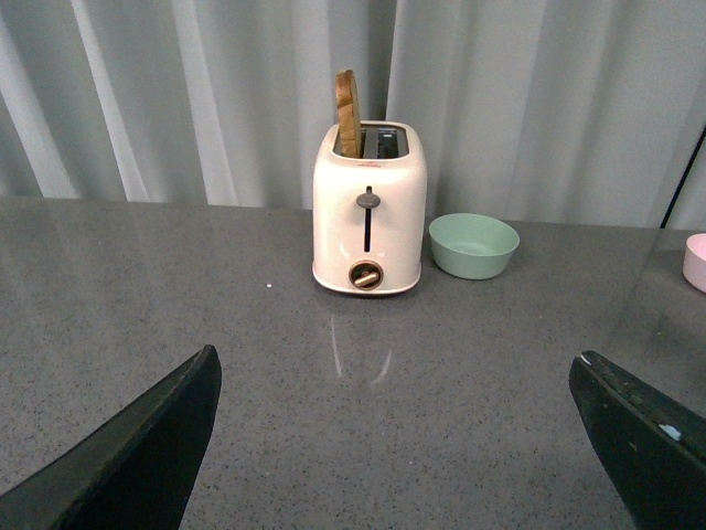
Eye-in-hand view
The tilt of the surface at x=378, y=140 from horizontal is 2 degrees.
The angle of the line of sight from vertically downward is 60 degrees.
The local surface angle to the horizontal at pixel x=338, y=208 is 89 degrees.
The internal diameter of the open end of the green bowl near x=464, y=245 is 12.1 centimeters.
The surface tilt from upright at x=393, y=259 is 0 degrees.
